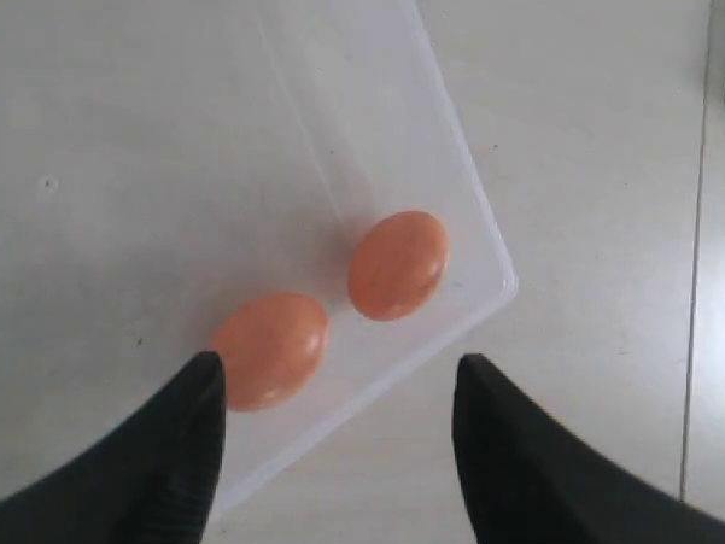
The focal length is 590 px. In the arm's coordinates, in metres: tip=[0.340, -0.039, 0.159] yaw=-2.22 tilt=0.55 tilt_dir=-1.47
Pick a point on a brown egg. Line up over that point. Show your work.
Brown egg: at (269, 344)
Spot straight below the gripper: (190, 304)
Gap right in the picture ≈ 0.024 m
Gap up in the picture ≈ -0.012 m
Picture right, in the arm's axes = (cos(yaw), sin(yaw)) = (cos(-2.22), sin(-2.22)) = (-0.605, -0.797)
Picture up, in the arm's axes = (-sin(yaw), cos(yaw)) = (0.797, -0.605)
Move = gap right × picture right + gap up × picture up = 0.024 × (-0.605, -0.797) + (-0.012) × (0.797, -0.605) = (-0.024, -0.012) m
Goal = tip + move = (0.340, -0.039) + (-0.024, -0.012) = (0.316, -0.051) m
Distance to move = √((-0.024)² + (-0.012)²) = 0.027 m
Already lined up (within 0.02 m)? 0.027 ≥ 0.02, so no
